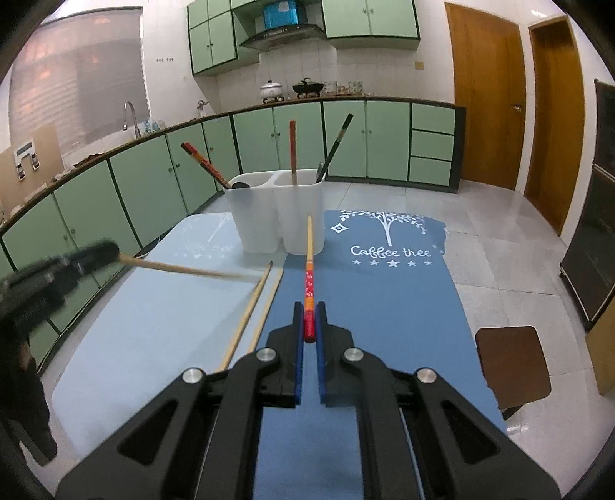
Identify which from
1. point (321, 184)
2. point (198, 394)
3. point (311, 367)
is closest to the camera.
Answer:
point (198, 394)

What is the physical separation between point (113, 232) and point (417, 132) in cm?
233.2

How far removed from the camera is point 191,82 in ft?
6.291

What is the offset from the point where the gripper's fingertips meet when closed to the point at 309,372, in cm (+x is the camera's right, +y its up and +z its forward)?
(0.0, -8.8, 9.1)

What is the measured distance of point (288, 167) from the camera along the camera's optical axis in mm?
2170

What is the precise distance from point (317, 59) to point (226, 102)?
4.162ft

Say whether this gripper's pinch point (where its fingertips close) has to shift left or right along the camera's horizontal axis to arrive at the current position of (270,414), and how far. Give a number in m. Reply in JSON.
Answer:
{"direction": "left", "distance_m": 0.038}

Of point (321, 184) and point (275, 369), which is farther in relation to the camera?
point (321, 184)

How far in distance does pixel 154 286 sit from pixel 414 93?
252.8 cm

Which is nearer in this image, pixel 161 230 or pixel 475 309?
pixel 475 309

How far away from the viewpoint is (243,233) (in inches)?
14.87

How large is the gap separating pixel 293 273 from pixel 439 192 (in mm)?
1928

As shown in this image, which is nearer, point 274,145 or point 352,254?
point 352,254

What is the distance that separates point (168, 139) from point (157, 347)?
1.691 m

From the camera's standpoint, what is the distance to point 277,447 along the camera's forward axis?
15.5 cm

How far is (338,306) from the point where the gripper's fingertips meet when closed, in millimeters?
168

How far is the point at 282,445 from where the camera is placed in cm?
15.7

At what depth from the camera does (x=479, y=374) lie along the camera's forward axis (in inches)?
7.09

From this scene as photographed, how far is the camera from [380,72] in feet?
5.756

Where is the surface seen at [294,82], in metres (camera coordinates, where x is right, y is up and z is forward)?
(-0.159, 1.840, 2.073)

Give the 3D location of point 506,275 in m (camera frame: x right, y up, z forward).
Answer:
(1.064, -0.126, 0.933)

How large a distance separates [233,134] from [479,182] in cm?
266.5

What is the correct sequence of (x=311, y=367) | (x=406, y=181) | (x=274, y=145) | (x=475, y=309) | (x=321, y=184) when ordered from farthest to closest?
1. (x=274, y=145)
2. (x=406, y=181)
3. (x=475, y=309)
4. (x=321, y=184)
5. (x=311, y=367)

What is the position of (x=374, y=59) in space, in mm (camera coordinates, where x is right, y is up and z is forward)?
(652, 1900, 1681)

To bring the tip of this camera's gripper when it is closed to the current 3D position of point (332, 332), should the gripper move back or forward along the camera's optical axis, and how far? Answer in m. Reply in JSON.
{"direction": "back", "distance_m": 0.029}

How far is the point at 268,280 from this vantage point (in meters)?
0.340

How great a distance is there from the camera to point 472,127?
5.638ft
